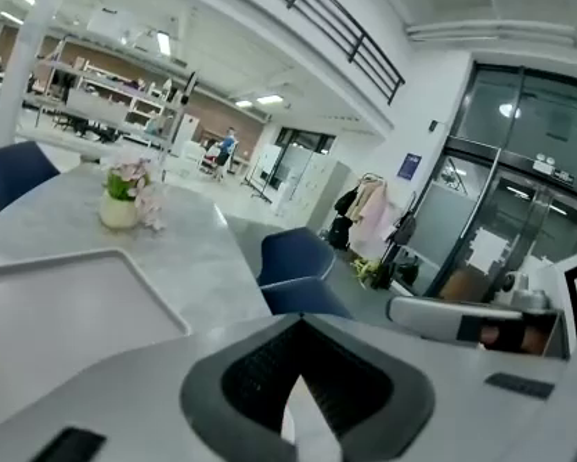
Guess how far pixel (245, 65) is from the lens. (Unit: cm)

317.4cm

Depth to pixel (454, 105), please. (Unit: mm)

2455mm

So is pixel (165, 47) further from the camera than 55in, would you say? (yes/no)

yes

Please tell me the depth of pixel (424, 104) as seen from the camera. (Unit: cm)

287.4cm

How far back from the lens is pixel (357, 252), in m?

3.348m

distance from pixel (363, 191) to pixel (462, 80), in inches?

103.2in

